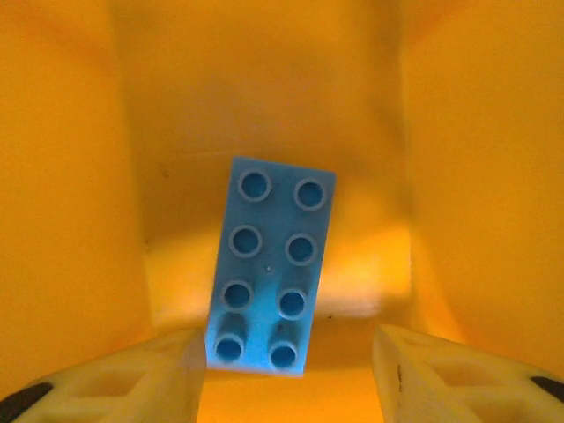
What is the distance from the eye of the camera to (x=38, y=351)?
0.075 m

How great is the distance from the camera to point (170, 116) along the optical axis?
123 millimetres

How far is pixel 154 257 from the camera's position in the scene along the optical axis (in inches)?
5.09

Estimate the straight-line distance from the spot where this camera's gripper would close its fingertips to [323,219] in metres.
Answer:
0.036

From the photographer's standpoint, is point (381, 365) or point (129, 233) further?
point (129, 233)

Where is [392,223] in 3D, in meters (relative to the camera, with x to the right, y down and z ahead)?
(0.040, 0.005, 0.128)

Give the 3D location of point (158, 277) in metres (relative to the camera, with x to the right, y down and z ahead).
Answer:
(-0.048, 0.025, 0.130)

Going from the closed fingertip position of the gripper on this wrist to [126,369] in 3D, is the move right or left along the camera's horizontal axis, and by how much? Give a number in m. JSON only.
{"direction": "left", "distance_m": 0.034}

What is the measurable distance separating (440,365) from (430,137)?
7.2 cm

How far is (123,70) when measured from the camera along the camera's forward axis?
0.120 meters

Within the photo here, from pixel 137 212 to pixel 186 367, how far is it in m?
0.068

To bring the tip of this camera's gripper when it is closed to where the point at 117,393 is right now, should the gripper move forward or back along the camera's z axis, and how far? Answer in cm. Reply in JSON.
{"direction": "back", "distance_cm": 2.2}

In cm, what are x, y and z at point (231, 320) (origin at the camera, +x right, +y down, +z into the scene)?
(-1.6, 3.3, 10.3)

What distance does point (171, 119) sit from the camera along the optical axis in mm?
123

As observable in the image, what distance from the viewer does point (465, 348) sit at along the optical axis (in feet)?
0.245

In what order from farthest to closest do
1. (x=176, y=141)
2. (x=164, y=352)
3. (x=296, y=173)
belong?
(x=176, y=141), (x=296, y=173), (x=164, y=352)

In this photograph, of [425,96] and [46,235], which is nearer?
[46,235]

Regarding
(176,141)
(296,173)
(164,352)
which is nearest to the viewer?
(164,352)

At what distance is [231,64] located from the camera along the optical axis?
12.1 centimetres

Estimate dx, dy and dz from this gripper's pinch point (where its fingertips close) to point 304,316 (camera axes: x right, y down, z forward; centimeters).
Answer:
(0.5, -0.4, 1.0)

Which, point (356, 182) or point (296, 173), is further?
point (356, 182)

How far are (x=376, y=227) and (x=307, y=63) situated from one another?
65 millimetres

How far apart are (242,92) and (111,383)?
9.6 cm

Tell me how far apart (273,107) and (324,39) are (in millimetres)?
30

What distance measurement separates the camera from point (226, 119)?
12.3cm

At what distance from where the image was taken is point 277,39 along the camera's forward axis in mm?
120

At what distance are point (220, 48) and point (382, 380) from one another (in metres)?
0.115
